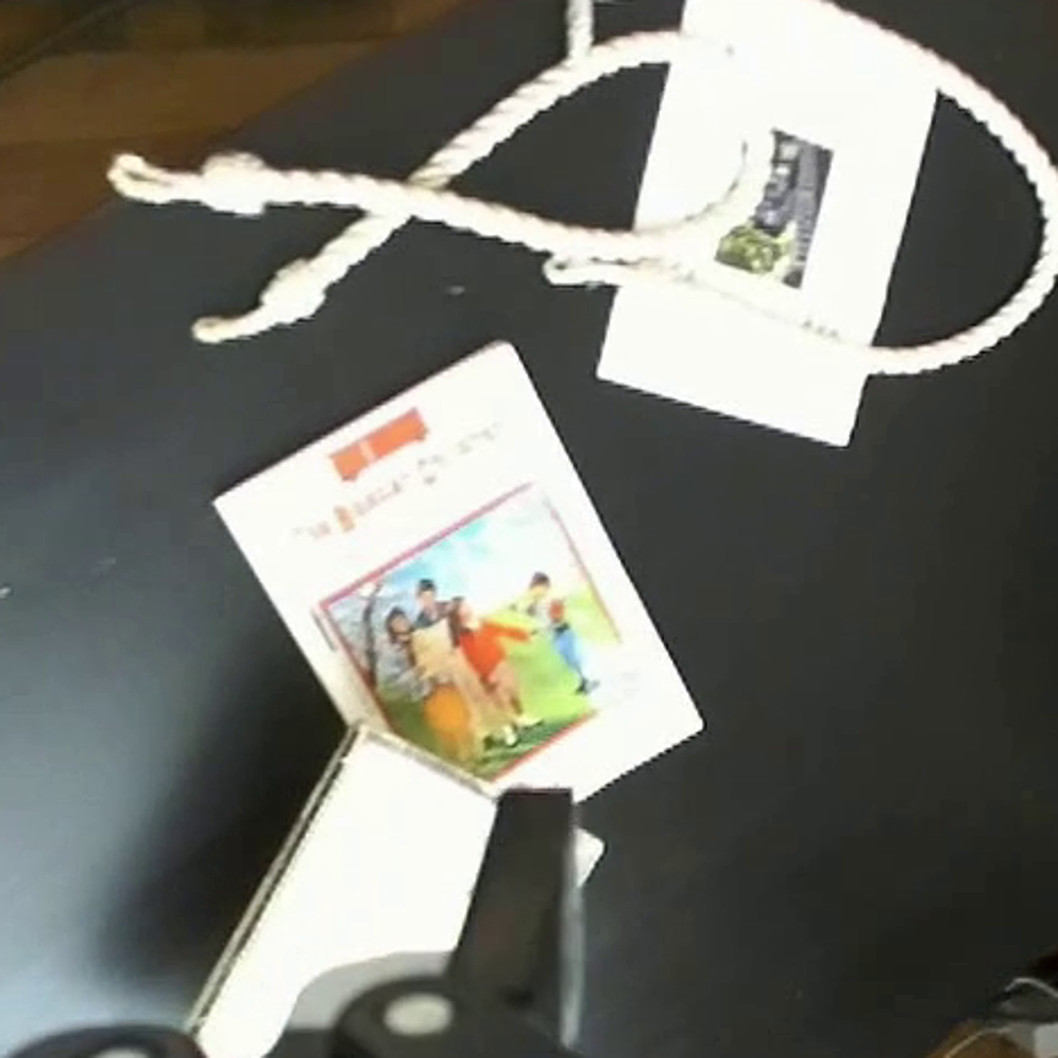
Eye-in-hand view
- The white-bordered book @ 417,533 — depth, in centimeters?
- 69 cm, roughly.
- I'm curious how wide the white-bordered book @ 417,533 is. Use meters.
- I'd estimate 0.14 m.
